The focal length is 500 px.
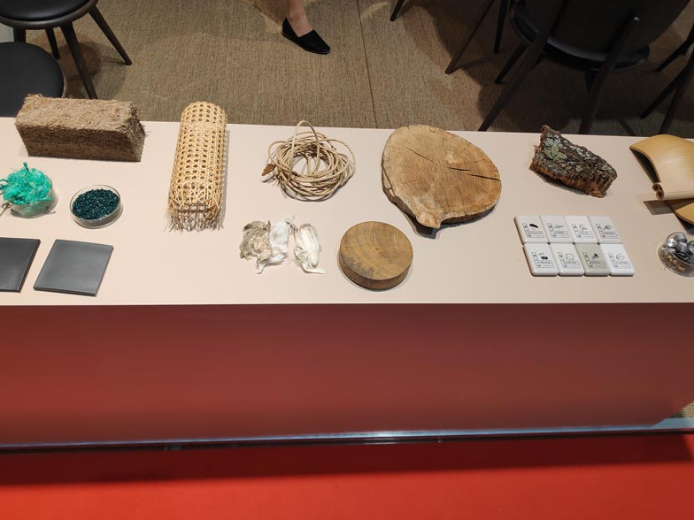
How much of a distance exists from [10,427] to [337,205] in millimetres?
1168

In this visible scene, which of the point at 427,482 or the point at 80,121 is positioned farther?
the point at 427,482

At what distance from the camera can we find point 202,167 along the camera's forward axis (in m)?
1.16

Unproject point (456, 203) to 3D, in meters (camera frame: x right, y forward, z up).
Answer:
(0.27, 1.22, 0.14)

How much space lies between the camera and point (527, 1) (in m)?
1.94

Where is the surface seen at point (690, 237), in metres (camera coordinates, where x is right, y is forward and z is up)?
(0.88, 1.30, 0.06)

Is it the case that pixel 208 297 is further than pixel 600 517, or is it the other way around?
pixel 600 517

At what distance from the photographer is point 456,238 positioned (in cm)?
123

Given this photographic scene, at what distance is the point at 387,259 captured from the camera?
1.10m

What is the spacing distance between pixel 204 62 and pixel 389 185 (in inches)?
69.8

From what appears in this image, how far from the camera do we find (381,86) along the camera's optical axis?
2.58 meters

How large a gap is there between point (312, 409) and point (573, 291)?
2.67 ft

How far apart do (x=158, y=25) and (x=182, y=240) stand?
210 centimetres

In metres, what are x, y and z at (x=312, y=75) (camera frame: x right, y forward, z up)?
(-0.18, 2.57, 0.96)

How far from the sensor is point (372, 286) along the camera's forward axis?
43.4 inches

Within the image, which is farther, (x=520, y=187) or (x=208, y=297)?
(x=520, y=187)

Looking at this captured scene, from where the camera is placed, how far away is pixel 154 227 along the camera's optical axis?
1151 millimetres

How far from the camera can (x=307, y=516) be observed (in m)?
1.52

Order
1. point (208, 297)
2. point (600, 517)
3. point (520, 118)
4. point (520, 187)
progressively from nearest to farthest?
point (208, 297)
point (520, 187)
point (600, 517)
point (520, 118)

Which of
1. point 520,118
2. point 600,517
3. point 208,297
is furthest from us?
point 520,118

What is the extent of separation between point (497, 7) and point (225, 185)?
8.71ft

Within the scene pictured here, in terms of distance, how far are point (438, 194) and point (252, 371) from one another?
666 mm

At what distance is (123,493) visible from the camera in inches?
58.8
